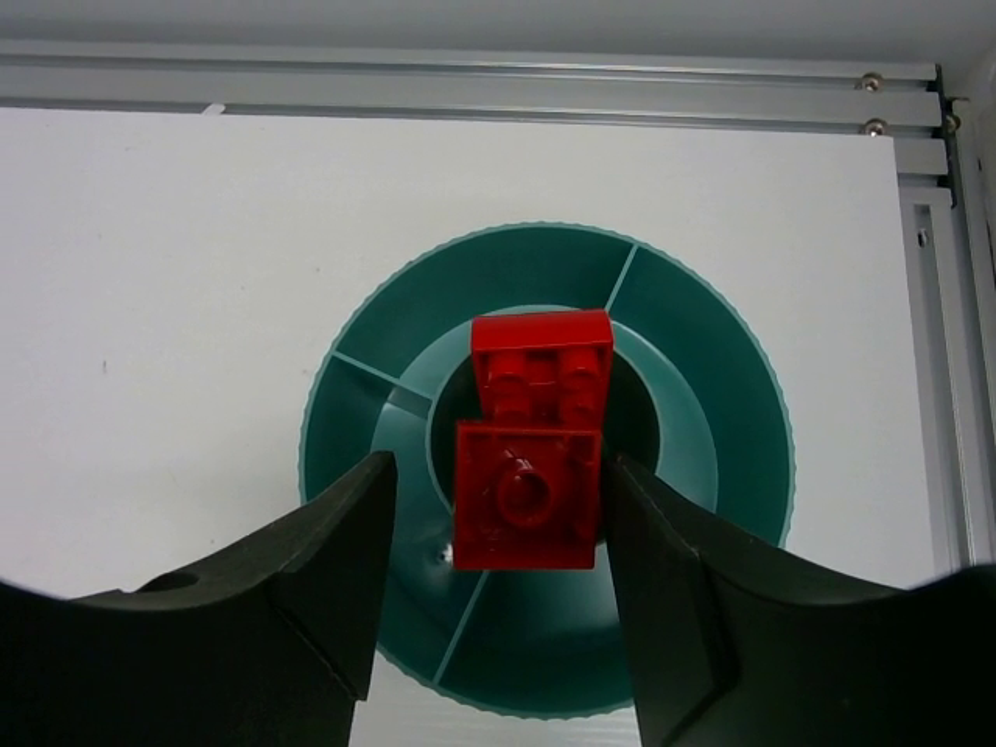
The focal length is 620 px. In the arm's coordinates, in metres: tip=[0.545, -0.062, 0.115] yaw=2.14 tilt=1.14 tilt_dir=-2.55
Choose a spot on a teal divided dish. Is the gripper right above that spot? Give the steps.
Teal divided dish: at (520, 645)
Spot straight below the gripper: (497, 470)
Error right in the image: about 0.003 m
Error up in the image: about -0.049 m
Image right, in the arm's axes = (cos(yaw), sin(yaw)) = (cos(2.14), sin(2.14)) = (-0.539, 0.842)
Image up, in the arm's axes = (-sin(yaw), cos(yaw)) = (-0.842, -0.539)
Move = error right * image right + error up * image up = 0.003 * (-0.539, 0.842) + (-0.049) * (-0.842, -0.539) = (0.040, 0.029) m
New position = tip + move = (0.545, -0.062) + (0.040, 0.029) = (0.585, -0.033) m
Distance to move = sqrt(0.040^2 + 0.029^2) = 0.049 m
Lined up (within 0.02 m)? 0.049 >= 0.02, so no
